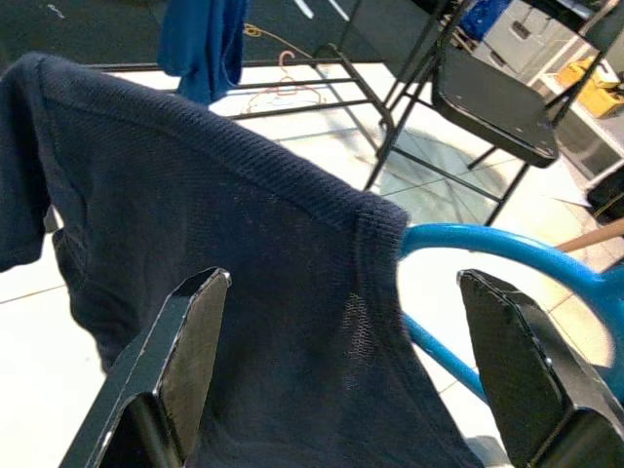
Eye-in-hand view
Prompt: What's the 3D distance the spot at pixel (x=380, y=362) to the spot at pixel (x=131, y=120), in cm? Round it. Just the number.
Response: 10

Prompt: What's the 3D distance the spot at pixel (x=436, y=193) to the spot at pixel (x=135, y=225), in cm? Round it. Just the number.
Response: 123

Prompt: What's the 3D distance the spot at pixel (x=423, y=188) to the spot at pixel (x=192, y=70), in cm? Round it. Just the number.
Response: 79

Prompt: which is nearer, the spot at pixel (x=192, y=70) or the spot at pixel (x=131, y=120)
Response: spot at pixel (x=131, y=120)

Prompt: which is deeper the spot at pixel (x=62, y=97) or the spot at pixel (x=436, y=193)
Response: spot at pixel (x=436, y=193)

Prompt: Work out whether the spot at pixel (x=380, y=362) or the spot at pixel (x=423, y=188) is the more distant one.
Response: spot at pixel (x=423, y=188)

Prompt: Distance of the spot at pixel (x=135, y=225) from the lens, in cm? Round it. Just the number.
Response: 16

